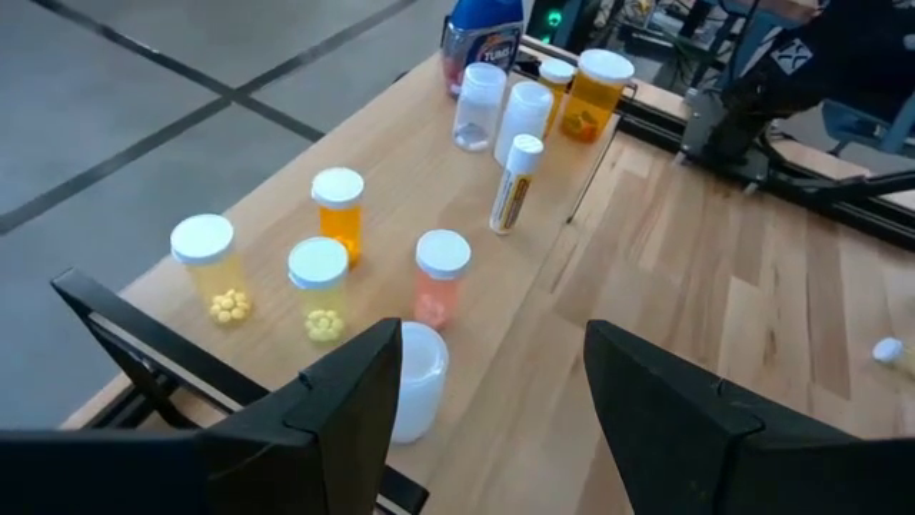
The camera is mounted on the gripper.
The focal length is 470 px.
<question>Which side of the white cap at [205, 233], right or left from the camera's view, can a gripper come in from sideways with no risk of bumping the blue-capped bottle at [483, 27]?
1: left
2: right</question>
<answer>1: left</answer>
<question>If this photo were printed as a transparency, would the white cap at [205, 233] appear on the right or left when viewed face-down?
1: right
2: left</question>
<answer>1: right</answer>
